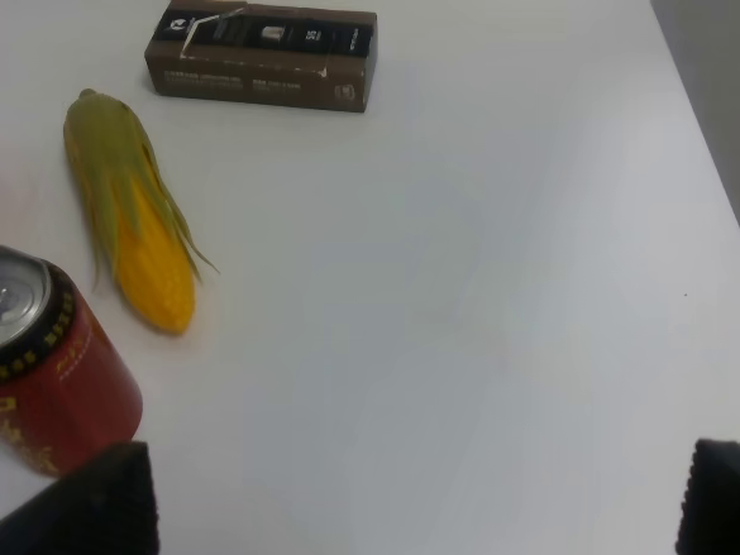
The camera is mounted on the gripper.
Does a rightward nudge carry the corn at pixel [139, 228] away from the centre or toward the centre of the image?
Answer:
toward the centre
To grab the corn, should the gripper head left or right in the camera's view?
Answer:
left
